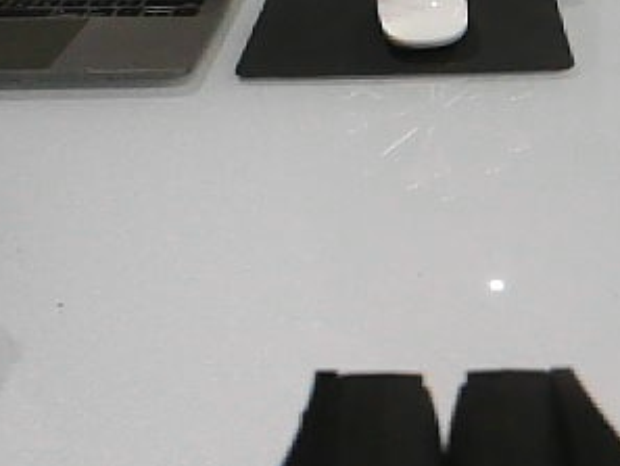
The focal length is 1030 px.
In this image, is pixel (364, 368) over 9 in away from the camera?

Yes

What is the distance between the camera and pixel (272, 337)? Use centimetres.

Roughly 41.3 cm

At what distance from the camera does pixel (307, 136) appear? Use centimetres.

Roughly 55.7 cm

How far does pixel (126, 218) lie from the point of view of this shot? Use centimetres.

Roughly 50.1 cm

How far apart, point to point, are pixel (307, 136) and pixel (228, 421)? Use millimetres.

Roughly 218 mm

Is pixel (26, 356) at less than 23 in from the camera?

Yes

